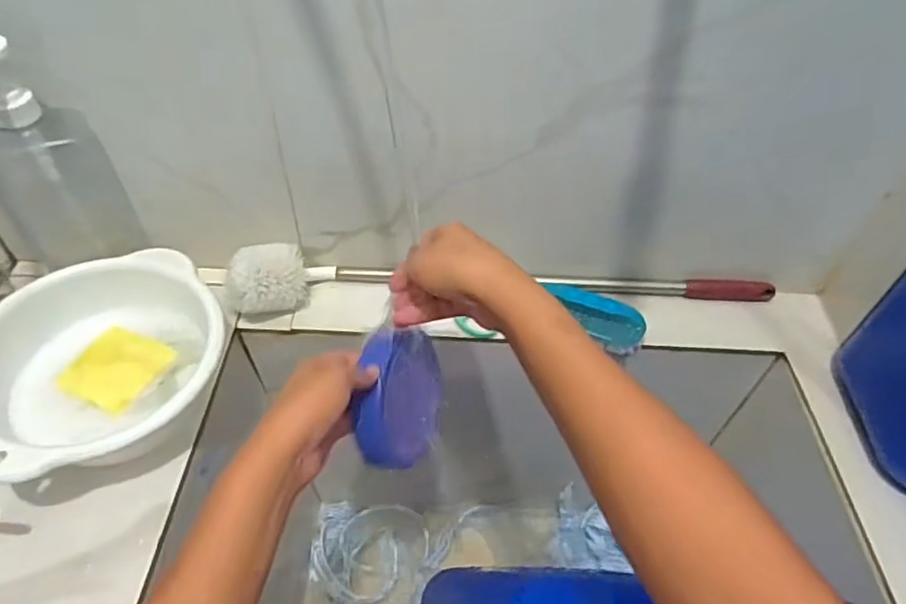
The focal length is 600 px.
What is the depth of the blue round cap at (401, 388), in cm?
50.9
